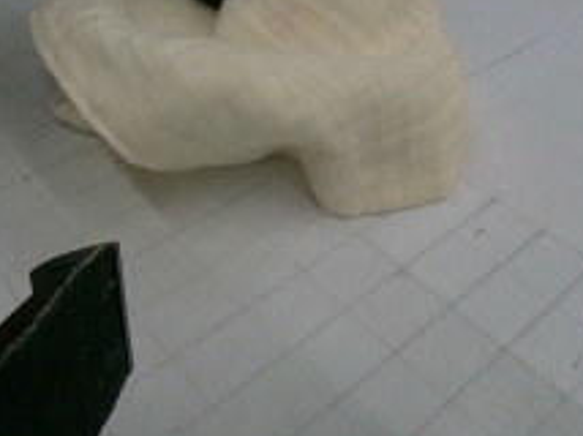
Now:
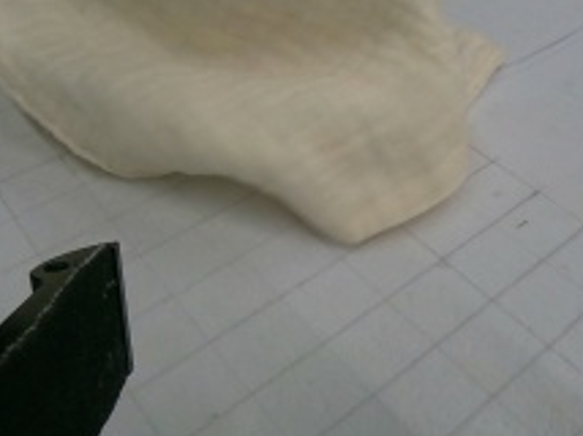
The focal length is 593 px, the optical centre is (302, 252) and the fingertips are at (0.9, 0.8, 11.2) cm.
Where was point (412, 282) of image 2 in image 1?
[372, 291]
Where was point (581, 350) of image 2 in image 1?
[536, 352]
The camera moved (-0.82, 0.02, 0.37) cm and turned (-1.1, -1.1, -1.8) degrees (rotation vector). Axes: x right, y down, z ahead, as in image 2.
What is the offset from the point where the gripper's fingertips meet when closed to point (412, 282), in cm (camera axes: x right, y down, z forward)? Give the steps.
Same point in image 1: (372, 291)
Lens distortion: small
Corrected for the turn = (372, 291) rotated by (1.1, 1.1, 1.8) degrees = (382, 282)
Disparity in x = 382 − 412 = -30 px
Pixels from centre = 382 − 302 = 80 px
Depth = (focal length × move right − pixels from centre × move ahead) ÷ disparity = (593 × (-0.82) − 80 × 0.37) ÷ (-30) = (-486.26 − 29.6) ÷ (-30) = -515.86 ÷ (-30) = 17.2 cm
Right of the camera = (x − centre x) × depth ÷ focal length = (412 − 302) × 17.2 ÷ 593 = 3.2 cm
Down from the camera = (y − centre y) × depth ÷ focal length = (282 − 252) × 17.2 ÷ 593 = 0.9 cm
From the fingertips = (right, down, depth) − fingertips = (3.2, 0.9, 17.2) − (0.9, 0.8, 11.2) = (2.3, 0.1, 6.0) cm
Would the fingertips close on that exact spot? no
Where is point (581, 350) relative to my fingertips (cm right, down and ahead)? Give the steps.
Same point in image 1: (536, 352)
Lens distortion: small
Corrected for the turn = (536, 352) rotated by (1.1, 1.1, 1.8) degrees = (545, 349)
Disparity in x = 545 − 581 = -36 px
Pixels from centre = 545 − 302 = 243 px
Depth = (focal length × move right − pixels from centre × move ahead) ÷ disparity = (593 × (-0.82) − 243 × 0.37) ÷ (-36) = (-486.26 − 89.91) ÷ (-36) = -576.17 ÷ (-36) = 16.0 cm
Right of the camera = (x − centre x) × depth ÷ focal length = (581 − 302) × 16.0 ÷ 593 = 7.5 cm
Down from the camera = (y − centre y) × depth ÷ focal length = (350 − 252) × 16.0 ÷ 593 = 2.6 cm
From the fingertips = (right, down, depth) − fingertips = (7.5, 2.6, 16.0) − (0.9, 0.8, 11.2) = (6.6, 1.8, 4.8) cm
Would the fingertips close on that exact spot? no
